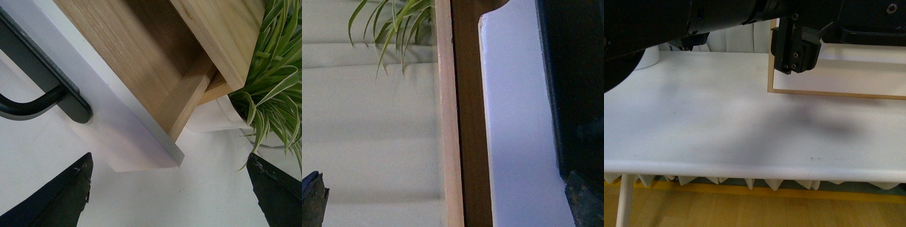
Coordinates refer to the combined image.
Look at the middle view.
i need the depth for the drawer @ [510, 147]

12.0 cm

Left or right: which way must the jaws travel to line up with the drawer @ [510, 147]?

Right

